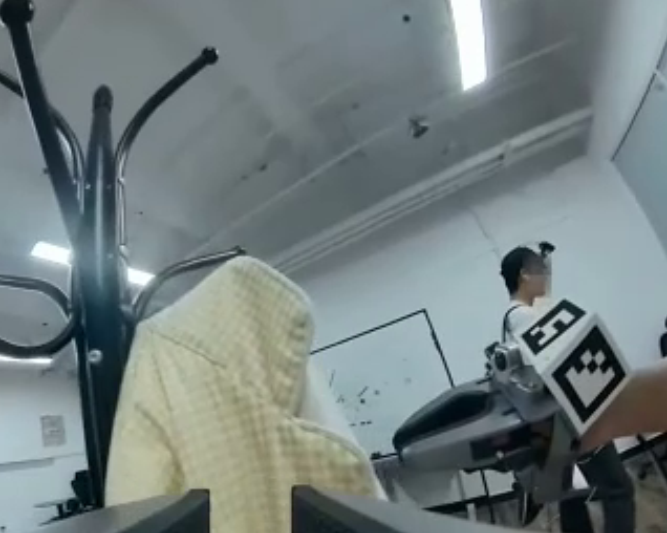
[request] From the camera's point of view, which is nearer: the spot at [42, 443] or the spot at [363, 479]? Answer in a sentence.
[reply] Pretty sure it's the spot at [363, 479].
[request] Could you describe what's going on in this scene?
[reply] A light-coloured garment hangs from a black stand with curved hooks in a room with white walls and strip lights on the ceiling. To the right, an arm reaches in beside a grey device carrying a cube with black and white square markers. Further back, a person in dark trousers stands near a whiteboard.
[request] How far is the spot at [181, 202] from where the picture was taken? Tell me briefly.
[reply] Roughly 3.08m from the viewpoint.
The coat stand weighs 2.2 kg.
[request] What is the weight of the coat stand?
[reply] The coat stand weighs 2.2 kg.
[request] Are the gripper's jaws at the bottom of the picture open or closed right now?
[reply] They are open.
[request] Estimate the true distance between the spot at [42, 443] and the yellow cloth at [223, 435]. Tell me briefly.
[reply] Around 6.06m, point to point.
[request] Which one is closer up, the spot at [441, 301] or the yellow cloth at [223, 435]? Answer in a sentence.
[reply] It looks like the yellow cloth at [223, 435] is nearer.
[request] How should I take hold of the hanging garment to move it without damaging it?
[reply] Grip a fold of the fabric gently and lift it clear of the hook before pulling it away.
